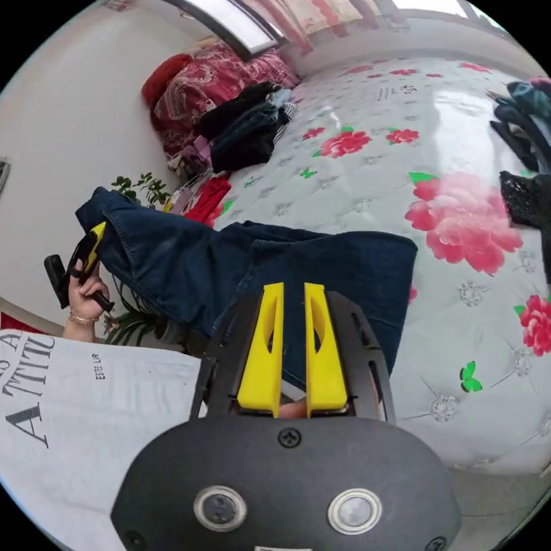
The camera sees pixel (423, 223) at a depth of 24.7 centimetres.
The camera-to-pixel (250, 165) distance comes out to 73.3 centimetres.
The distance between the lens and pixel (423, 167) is 28.2 centimetres.
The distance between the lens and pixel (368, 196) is 33.3 centimetres.
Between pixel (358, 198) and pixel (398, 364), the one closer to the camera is pixel (398, 364).
